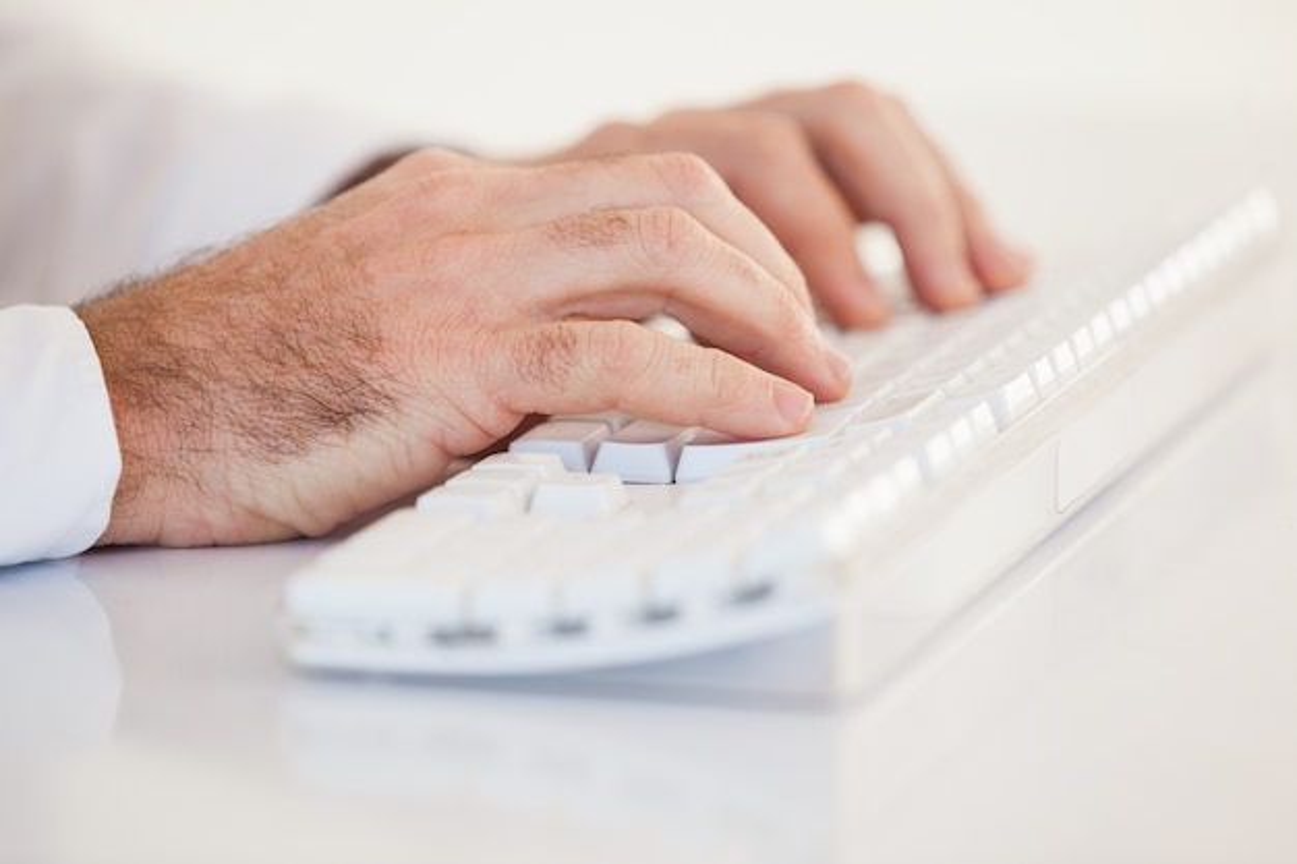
depth of the white keyboard
I need it in centimeters. Reply in plain English. Answer: About 74.5 centimeters.
